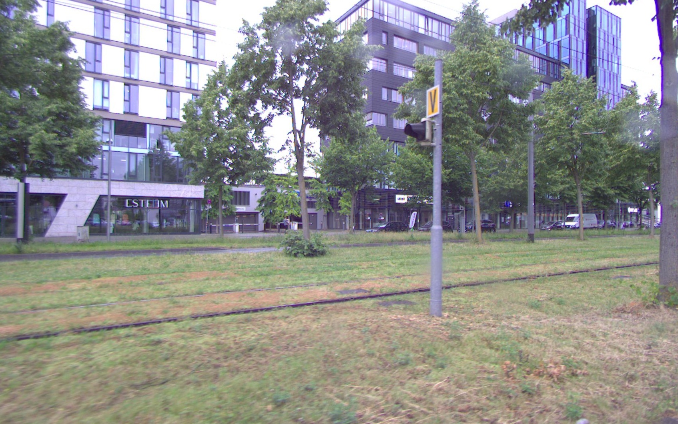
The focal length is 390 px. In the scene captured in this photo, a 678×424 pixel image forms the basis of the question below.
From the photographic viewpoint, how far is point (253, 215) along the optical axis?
5168 centimetres

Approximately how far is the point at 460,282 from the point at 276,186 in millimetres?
46343

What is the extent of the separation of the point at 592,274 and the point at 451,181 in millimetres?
28005

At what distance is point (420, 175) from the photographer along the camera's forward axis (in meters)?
34.0

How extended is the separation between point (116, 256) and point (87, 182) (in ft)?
83.7

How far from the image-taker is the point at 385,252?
14.3 metres

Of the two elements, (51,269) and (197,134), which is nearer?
(51,269)

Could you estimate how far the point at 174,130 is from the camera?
79.1 ft

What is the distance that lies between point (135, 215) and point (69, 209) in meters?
8.48

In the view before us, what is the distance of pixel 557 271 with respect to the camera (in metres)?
9.89

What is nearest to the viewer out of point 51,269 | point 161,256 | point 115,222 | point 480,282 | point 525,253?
point 480,282

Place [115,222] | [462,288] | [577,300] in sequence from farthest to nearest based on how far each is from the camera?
[115,222], [462,288], [577,300]

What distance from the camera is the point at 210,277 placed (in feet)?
26.4

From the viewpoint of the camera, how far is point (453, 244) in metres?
18.4

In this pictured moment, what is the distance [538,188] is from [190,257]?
36067 millimetres

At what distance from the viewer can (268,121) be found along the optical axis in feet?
47.9

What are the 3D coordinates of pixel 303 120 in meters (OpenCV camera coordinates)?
(-1.32, -3.31, 14.82)

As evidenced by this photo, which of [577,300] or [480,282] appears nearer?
[577,300]

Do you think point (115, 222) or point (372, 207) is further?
point (372, 207)

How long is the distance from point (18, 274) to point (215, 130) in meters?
16.2

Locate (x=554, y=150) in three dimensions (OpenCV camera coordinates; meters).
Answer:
(13.53, -3.71, 25.10)

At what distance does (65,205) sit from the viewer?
103 ft

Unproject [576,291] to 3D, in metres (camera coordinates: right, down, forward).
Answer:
(4.21, 1.35, 7.10)
